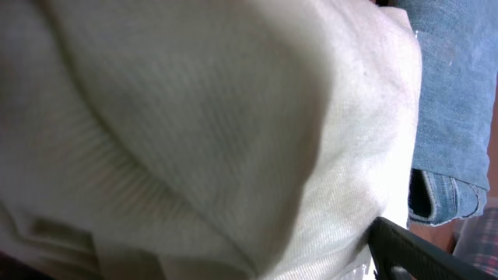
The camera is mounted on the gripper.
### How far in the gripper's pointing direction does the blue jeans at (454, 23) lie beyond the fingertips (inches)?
4.8 in

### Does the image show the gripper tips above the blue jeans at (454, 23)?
no

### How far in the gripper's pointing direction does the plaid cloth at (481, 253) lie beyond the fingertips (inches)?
6.5 in

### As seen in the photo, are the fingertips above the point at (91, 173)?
no

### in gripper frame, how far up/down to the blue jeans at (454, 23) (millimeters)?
69 mm up

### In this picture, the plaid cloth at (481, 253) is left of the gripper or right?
right

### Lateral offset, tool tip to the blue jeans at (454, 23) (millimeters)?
142 mm to the right

